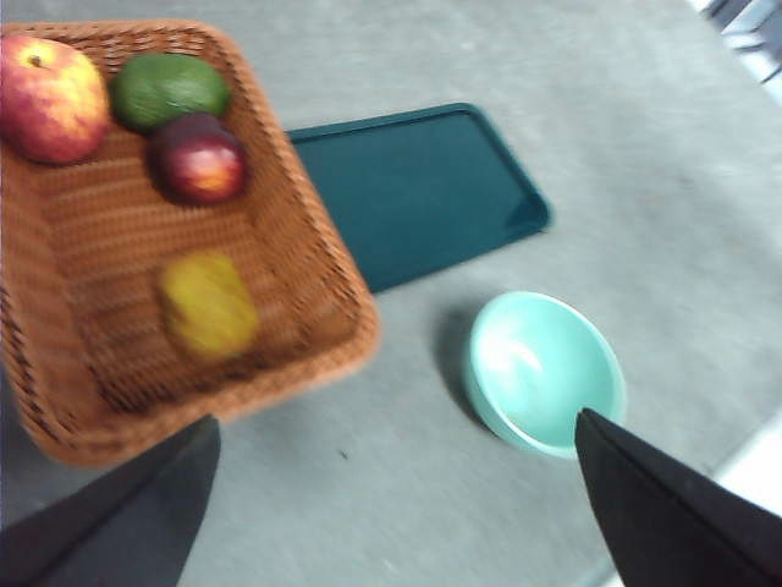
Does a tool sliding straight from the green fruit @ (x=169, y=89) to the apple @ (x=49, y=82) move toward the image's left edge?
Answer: yes
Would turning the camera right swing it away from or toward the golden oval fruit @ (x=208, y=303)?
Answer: away from
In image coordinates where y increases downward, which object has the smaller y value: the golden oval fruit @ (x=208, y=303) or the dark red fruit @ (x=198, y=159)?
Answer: the dark red fruit
